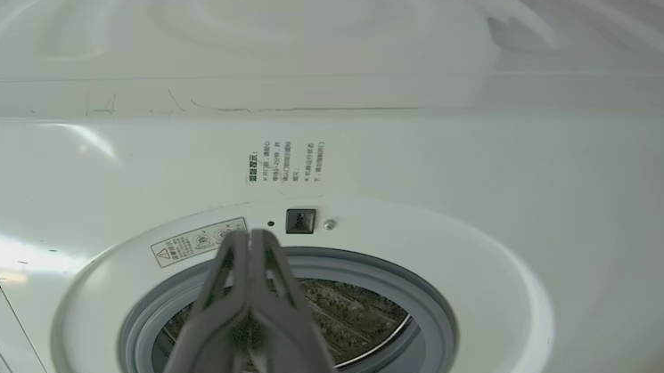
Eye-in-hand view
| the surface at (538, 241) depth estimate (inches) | 14.0 |
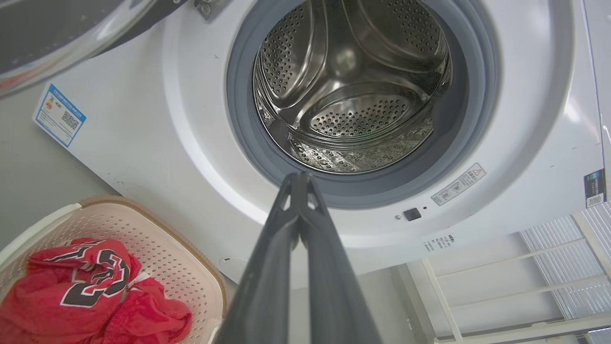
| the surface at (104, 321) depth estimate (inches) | 13.1 |
